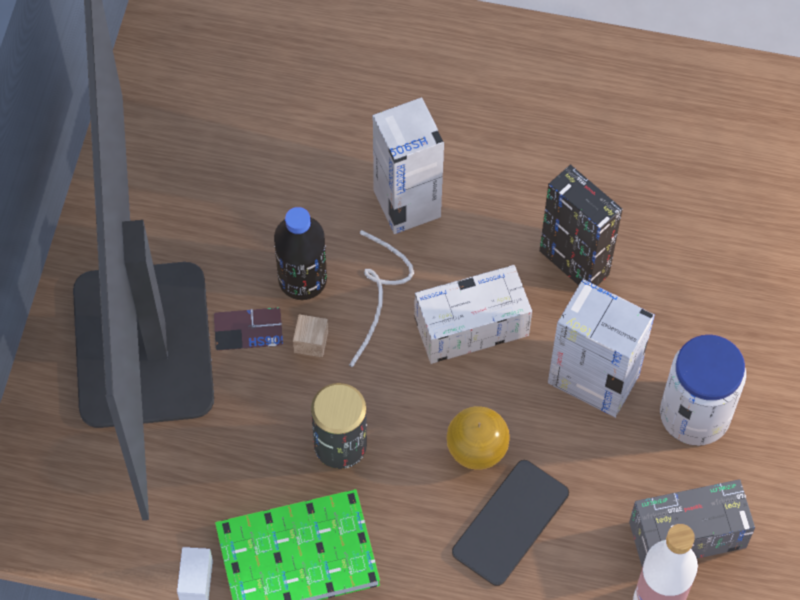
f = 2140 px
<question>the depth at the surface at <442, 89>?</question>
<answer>Roughly 2.91 m from the viewpoint.</answer>
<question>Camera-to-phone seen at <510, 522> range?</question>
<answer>Close to 2.63 m.</answer>
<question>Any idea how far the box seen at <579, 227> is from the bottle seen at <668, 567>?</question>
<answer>It comes to 0.46 m.</answer>
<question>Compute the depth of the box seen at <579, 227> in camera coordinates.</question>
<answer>2.66 m.</answer>
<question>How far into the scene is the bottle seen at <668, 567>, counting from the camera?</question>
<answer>Estimated at 2.43 m.</answer>
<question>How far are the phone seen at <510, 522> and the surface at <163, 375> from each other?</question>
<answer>The distance is about 0.48 m.</answer>
